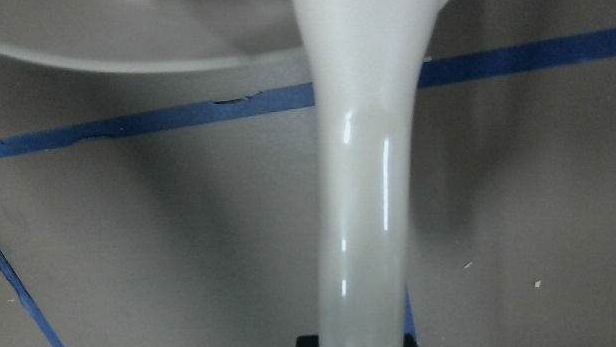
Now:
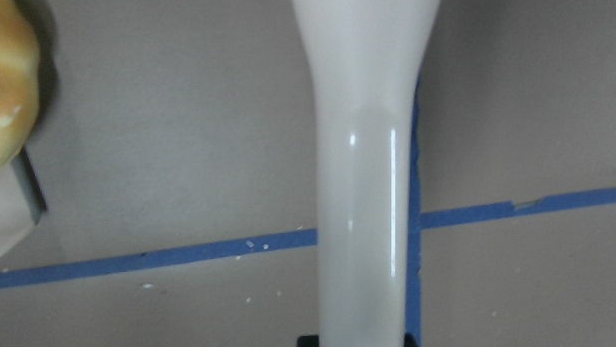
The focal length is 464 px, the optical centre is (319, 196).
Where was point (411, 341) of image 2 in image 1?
on the gripper
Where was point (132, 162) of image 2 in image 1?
out of view
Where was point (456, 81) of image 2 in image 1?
out of view
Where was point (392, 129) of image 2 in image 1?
moved
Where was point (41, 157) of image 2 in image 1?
out of view
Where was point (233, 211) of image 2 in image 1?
out of view
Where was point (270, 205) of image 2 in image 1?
out of view
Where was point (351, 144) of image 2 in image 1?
moved
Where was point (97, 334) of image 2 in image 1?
[526, 165]
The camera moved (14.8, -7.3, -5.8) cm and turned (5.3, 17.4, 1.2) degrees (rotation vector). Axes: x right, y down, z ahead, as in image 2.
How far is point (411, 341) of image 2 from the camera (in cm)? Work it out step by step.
Match in image 1: it moves with the camera, so can't triangulate
Depth by eye ≈ 15.0 cm
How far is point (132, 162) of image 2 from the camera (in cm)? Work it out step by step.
Match in image 1: out of view, so can't triangulate
Depth by eye ≈ 22.1 cm
